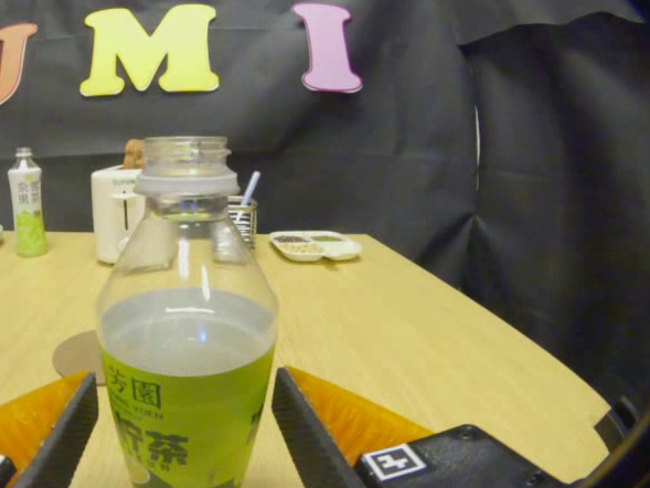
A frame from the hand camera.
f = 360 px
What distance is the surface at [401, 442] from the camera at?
9.3 cm
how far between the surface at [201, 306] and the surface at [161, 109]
72.3 cm
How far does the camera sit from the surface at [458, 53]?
80.5 cm
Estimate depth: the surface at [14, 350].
21.2 cm
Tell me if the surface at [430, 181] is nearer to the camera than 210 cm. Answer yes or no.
Yes
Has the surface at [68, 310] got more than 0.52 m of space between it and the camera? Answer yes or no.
No
